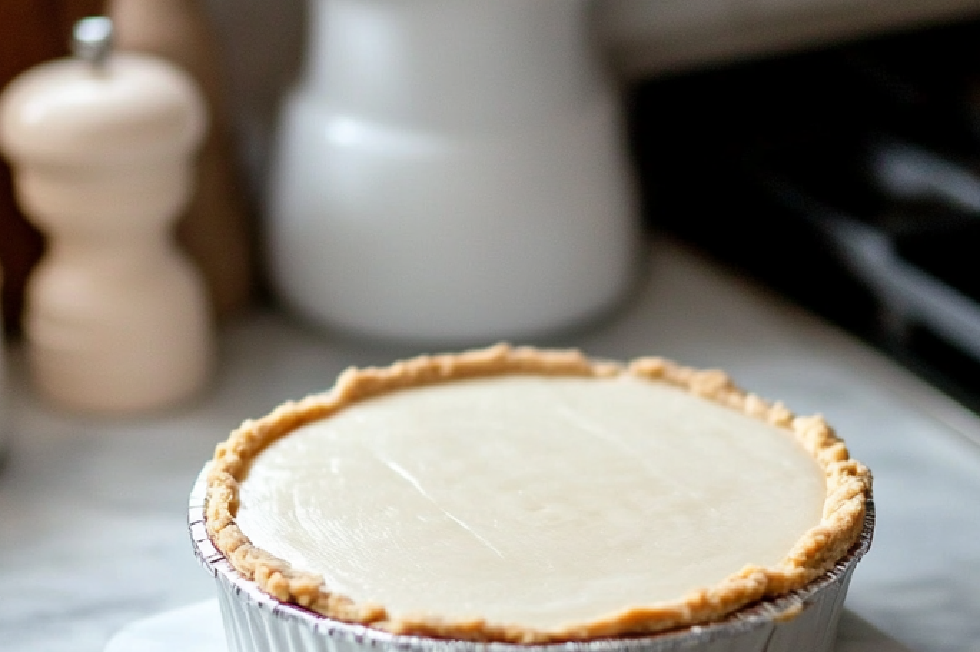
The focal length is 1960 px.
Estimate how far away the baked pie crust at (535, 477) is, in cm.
65.6
